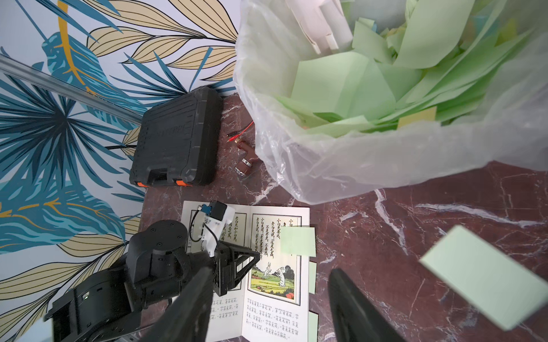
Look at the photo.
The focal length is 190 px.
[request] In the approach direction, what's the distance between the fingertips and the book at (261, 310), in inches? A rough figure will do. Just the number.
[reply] 7
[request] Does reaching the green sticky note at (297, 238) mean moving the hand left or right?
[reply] right
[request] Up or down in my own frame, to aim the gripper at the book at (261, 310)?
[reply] down
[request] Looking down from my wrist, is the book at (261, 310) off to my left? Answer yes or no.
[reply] yes
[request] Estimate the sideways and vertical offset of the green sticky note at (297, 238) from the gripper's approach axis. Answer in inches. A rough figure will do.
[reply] 2 to the right; 9 down
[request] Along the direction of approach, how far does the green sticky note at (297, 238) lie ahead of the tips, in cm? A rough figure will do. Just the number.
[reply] 24
